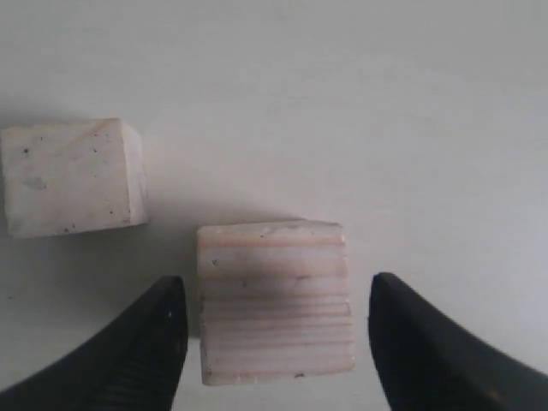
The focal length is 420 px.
Operator: Under 310mm from the camera, point x=121, y=139?
Robot: Yes.
Operator: From where this photo was taken, how far away is point x=347, y=159?
Robot: 199mm.
Operator: the depth at point x=313, y=209?
Robot: 194mm.
Operator: Would you say point x=215, y=375 is behind point x=42, y=65, depth-wise, from the camera's view?
Robot: No.
Operator: Tell me the distance from the viewpoint to point x=151, y=97.
Robot: 191mm.
Operator: How far back from the lens is point x=483, y=174?
Robot: 206mm.
